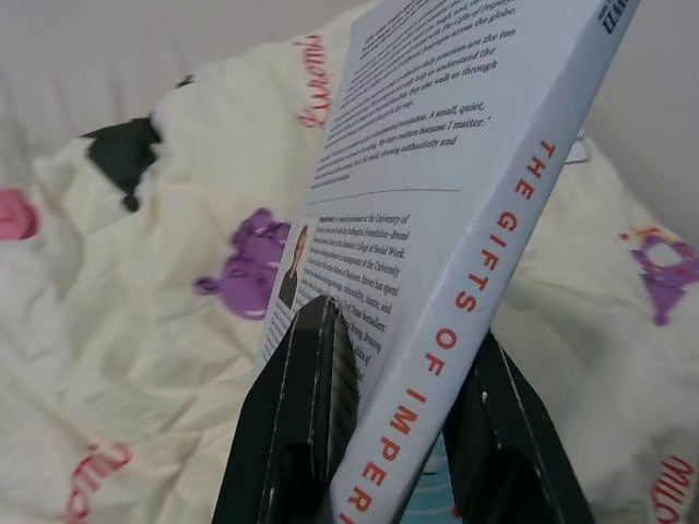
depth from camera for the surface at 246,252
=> roughly 41.0 centimeters
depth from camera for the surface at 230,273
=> roughly 40.7 centimeters
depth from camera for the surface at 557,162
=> roughly 7.8 centimeters
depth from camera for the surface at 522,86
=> roughly 8.5 centimeters
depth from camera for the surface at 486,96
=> roughly 9.6 centimeters
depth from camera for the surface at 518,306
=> roughly 38.2 centimeters
